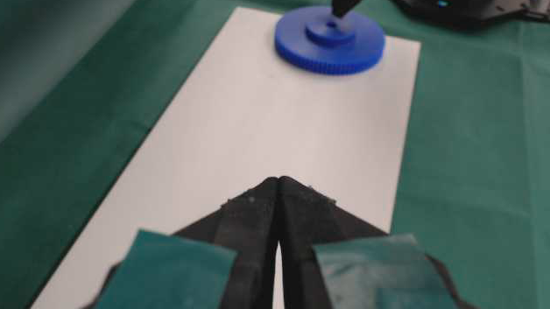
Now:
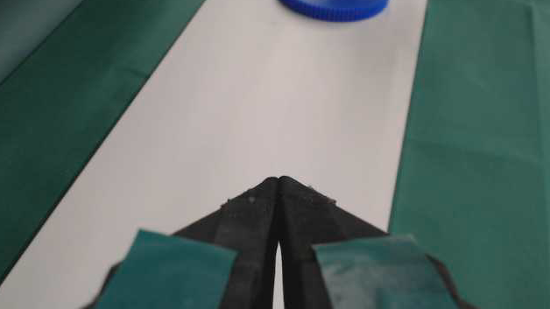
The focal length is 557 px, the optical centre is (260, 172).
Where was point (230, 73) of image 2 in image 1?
[229, 126]
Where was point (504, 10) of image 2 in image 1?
[495, 62]
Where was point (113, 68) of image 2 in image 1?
[115, 122]
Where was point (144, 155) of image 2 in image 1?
[145, 211]
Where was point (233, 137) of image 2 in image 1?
[231, 192]
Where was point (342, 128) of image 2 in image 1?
[337, 182]
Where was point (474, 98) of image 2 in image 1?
[465, 151]
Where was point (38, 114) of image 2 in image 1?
[42, 169]
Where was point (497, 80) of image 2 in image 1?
[487, 133]
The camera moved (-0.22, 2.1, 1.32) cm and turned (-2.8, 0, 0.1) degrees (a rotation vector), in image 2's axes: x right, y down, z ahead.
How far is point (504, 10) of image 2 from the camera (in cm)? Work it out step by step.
Same point in image 1: (495, 62)
Lens distortion: small
Without the rotation = (495, 62) rotated by (2.8, 0, -0.1) degrees = (497, 33)
Disparity in y = 33 − 10 = 23 px
Pixels from centre = 33 − 172 = -139 px
Depth = (focal length × move down − pixels from centre × move ahead) / disparity = (557 × 2.1 − (-139) × 1.32) / 23 = (1169.7 − (-183.48)) / 23 = 1353.18 / 23 = 58.8 cm
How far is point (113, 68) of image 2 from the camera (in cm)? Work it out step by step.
Same point in image 1: (115, 122)
Lens distortion: small
Without the rotation = (115, 122) rotated by (2.8, 0, -0.1) degrees = (114, 95)
Disparity in y = 95 − 68 = 27 px
Pixels from centre = 95 − 172 = -77 px
Depth = (focal length × move down − pixels from centre × move ahead) / disparity = (557 × 2.1 − (-77) × 1.32) / 27 = (1169.7 − (-101.64)) / 27 = 1271.34 / 27 = 47.1 cm
